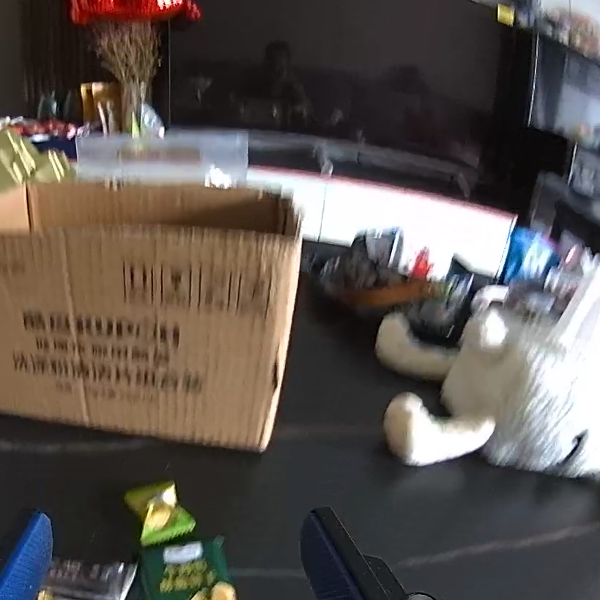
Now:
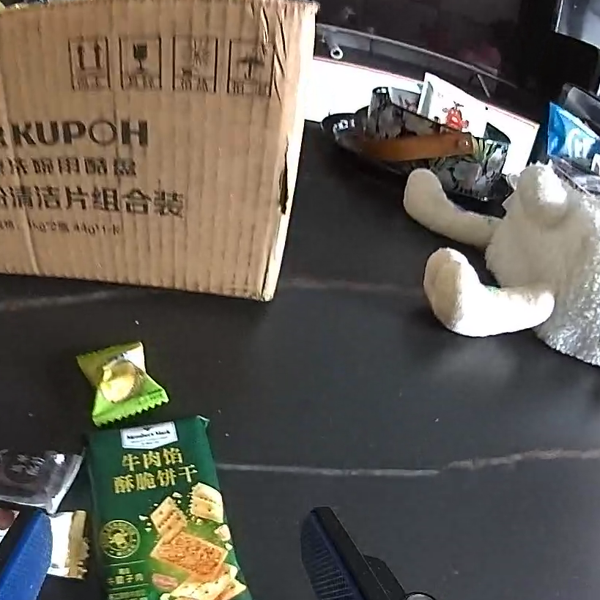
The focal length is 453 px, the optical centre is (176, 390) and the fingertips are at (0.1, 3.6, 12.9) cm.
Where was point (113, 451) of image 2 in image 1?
[158, 563]
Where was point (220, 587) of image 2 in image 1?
out of view
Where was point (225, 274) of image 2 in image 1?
[231, 434]
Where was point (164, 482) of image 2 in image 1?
[194, 583]
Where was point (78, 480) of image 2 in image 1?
[135, 582]
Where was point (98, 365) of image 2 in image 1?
[142, 501]
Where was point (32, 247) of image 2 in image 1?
[85, 405]
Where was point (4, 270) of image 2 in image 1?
[58, 419]
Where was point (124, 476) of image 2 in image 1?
[167, 580]
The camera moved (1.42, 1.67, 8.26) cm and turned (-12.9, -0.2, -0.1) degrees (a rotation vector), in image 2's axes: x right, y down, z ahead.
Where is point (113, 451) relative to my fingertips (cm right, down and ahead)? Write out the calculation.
Match in image 1: (158, 563)
Lens distortion: small
With the camera's turn undone = (158, 563) rotated by (12.9, 0.2, 0.1) degrees = (160, 454)
Shift in x = 160 − 113 = 47 px
Pixels from centre = 160 − 176 = -16 px
Depth = (focal length × move right − pixels from centre × move ahead) / shift = (453 × 1.42 − (-16) × 8.26) / 47 = (643.26 − (-132.16)) / 47 = 775.42 / 47 = 16.5 cm
Right of the camera = (x − centre x) × depth / focal length = (113 − 176) × 16.5 / 453 = -2.3 cm
Down from the camera = (y − centre y) × depth / focal length = (451 − 390) × 16.5 / 453 = 2.2 cm
From the fingertips = (right, down, depth) − fingertips = (-2.3, 2.2, 16.5) − (0.1, 3.6, 12.9) = (-2.4, -1.4, 3.6) cm
Between the fingers? no
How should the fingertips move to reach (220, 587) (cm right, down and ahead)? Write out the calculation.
Match in image 1: out of view, so can't triangulate
Depth ≈ 13.6 cm
Right of the camera ≈ 1.4 cm
Down from the camera ≈ 6.4 cm
From the fingertips = (right, down, depth) − fingertips = (1.4, 6.4, 13.6) − (0.1, 3.6, 12.9) = (1.3, 2.8, 0.7) cm
Between the fingers? no
